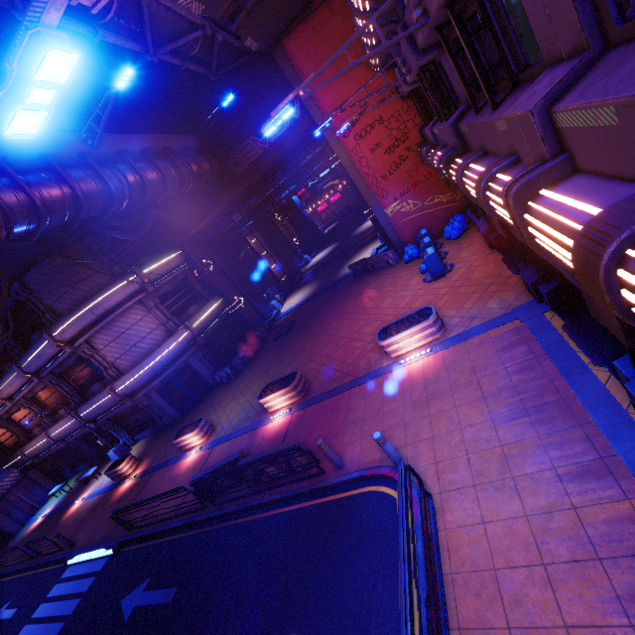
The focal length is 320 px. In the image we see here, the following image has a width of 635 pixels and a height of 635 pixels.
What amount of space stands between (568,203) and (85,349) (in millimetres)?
23452

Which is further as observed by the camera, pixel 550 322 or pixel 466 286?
pixel 466 286

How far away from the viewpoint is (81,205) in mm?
11023

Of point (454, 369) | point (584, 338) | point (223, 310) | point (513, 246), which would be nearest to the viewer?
point (584, 338)

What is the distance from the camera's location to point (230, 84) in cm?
1839

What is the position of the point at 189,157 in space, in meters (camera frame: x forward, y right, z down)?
(17.95, -7.27, -9.06)

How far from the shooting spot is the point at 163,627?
8.48m

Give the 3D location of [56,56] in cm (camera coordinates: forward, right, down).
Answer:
(182, -150, -150)

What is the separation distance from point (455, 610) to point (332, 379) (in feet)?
27.6

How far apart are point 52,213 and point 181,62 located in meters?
9.17

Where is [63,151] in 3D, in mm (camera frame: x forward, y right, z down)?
(10906, -8708, -5709)

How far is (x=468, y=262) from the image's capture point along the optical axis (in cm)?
1360

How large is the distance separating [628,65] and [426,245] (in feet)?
44.5

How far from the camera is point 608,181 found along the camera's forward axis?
2.67 metres

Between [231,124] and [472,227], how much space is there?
50.1 feet

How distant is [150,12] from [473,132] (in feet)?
40.6

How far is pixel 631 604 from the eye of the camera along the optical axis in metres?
3.90

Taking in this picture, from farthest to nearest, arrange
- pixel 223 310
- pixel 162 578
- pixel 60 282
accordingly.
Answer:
pixel 223 310 > pixel 60 282 > pixel 162 578

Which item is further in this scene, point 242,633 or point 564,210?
point 242,633

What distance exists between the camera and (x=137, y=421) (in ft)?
75.5

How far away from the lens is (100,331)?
19344 millimetres

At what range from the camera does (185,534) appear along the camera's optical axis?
36.8 feet

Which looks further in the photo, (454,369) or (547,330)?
(454,369)
